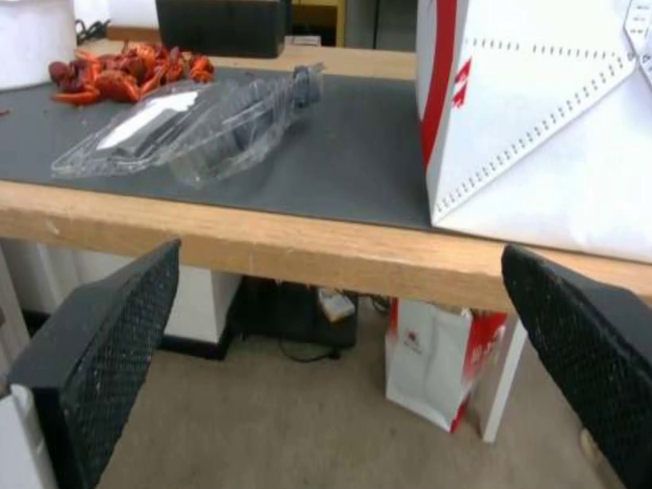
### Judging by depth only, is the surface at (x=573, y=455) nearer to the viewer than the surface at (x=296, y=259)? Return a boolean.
false

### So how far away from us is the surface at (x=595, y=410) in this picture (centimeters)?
I'd say 8.8cm.

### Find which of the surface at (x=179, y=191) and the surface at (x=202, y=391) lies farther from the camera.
The surface at (x=202, y=391).

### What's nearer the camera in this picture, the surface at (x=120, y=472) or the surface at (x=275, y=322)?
The surface at (x=120, y=472) is closer to the camera.

